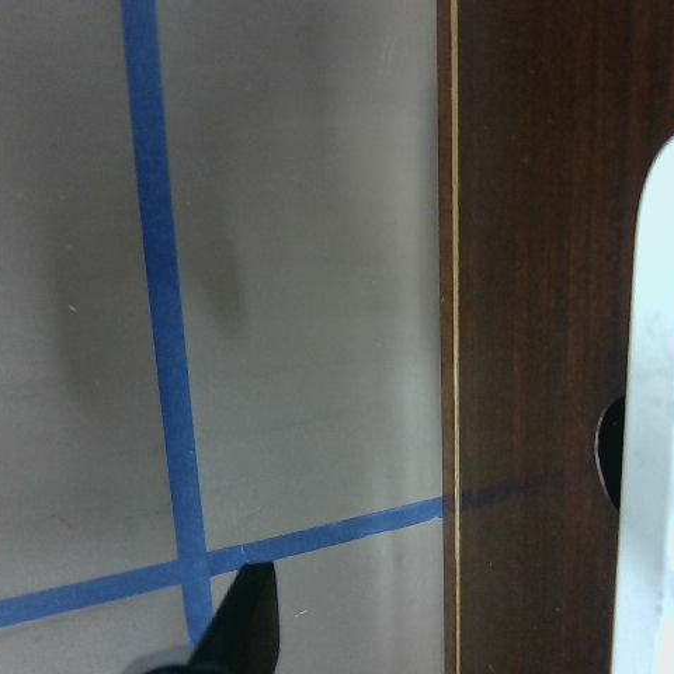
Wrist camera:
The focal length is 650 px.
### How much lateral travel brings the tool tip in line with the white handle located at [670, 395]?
right: 3.1 centimeters

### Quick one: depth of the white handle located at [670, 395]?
11.2 centimeters

